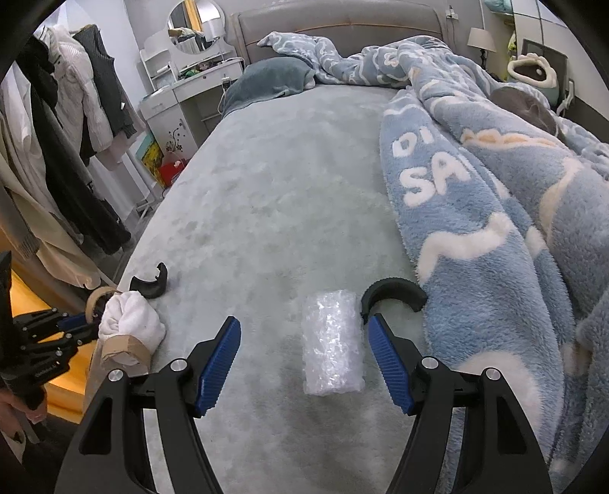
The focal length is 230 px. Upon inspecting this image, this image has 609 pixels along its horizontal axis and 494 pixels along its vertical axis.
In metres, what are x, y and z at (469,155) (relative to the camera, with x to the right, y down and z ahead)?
(0.168, -0.102, 0.177)

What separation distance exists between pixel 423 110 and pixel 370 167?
14.0 centimetres

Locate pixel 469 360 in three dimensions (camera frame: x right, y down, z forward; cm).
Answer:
(9.2, 5.9, 9.7)

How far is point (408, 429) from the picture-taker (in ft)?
0.327

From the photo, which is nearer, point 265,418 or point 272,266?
point 265,418

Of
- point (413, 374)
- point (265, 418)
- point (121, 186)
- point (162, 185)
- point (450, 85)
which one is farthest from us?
point (162, 185)

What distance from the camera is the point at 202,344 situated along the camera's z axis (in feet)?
0.287

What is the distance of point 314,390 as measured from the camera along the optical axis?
0.111m

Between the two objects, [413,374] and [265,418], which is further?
[265,418]

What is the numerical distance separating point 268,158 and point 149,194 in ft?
4.395

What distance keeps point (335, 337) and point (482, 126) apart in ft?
0.806

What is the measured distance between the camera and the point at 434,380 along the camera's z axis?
62mm

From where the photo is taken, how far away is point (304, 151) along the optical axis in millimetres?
341

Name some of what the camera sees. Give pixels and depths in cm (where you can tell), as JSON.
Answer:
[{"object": "grey padded headboard", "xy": [338, 22]}, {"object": "shaded bedside lamp", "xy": [481, 39]}, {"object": "wide bed", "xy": [274, 197], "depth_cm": 27.1}, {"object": "grey-blue pillow", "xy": [274, 81], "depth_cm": 74.1}, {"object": "clothes rack", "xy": [68, 125]}, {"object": "oval mirror", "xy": [194, 26]}]

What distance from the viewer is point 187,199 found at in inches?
12.96

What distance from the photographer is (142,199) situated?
122.7cm

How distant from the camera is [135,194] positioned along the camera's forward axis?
1183 mm

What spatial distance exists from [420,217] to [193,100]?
186.2cm
